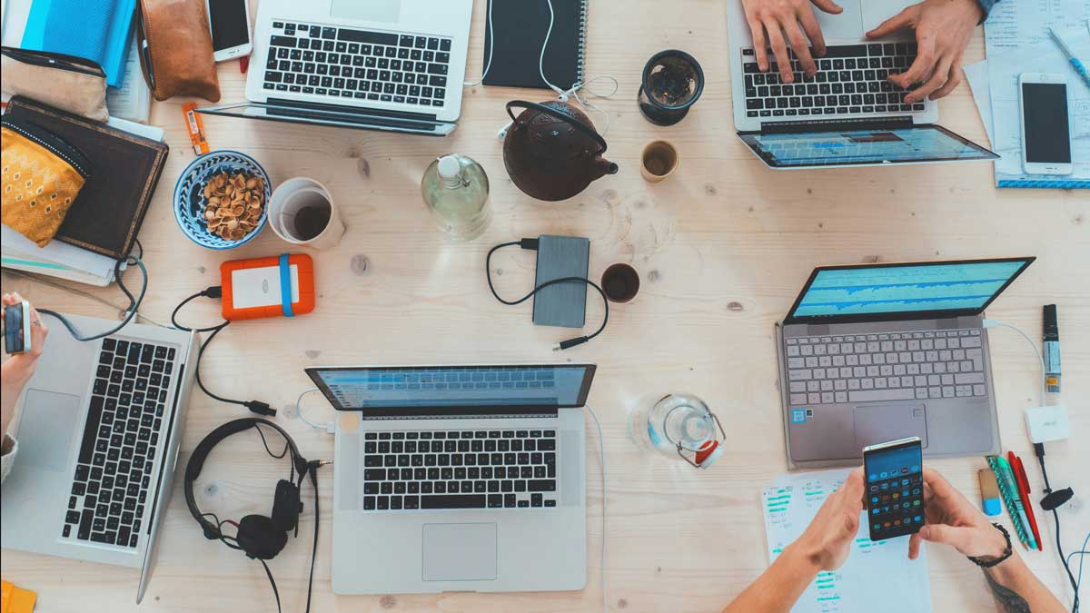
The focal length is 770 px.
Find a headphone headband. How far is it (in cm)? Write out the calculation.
Position in the image: (207, 449)
Endpoints: (185, 499), (276, 424)
Apparent size = sqrt((276 - 185)^2 + (499 - 424)^2) = 118 px
Real size ≈ 16.4 cm
Depth = focal length * real size / apparent size = 770 * 16.4 / 118 = 107.0 cm
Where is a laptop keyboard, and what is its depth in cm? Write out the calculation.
Position in the image: (120, 443)
Endpoints: (98, 541), (140, 342)
Apparent size = sqrt((140 - 98)^2 + (541 - 342)^2) = 203 px
Real size ≈ 27.3 cm
Depth = focal length * real size / apparent size = 770 * 27.3 / 203 = 103.6 cm
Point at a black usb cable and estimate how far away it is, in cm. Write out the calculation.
Position in the image: (203, 345)
Endpoints: (189, 297), (257, 413)
Apparent size = sqrt((257 - 189)^2 + (413 - 297)^2) = 134 px
Real size ≈ 19.3 cm
Depth = focal length * real size / apparent size = 770 * 19.3 / 134 = 110.9 cm
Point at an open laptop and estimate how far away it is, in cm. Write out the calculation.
Position in the image: (459, 478)
Endpoints: (337, 476), (583, 478)
Apparent size = sqrt((583 - 337)^2 + (478 - 476)^2) = 246 px
Real size ≈ 34.2 cm
Depth = focal length * real size / apparent size = 770 * 34.2 / 246 = 107.0 cm
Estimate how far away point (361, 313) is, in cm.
113.6
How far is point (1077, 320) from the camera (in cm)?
116.4
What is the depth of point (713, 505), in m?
1.112
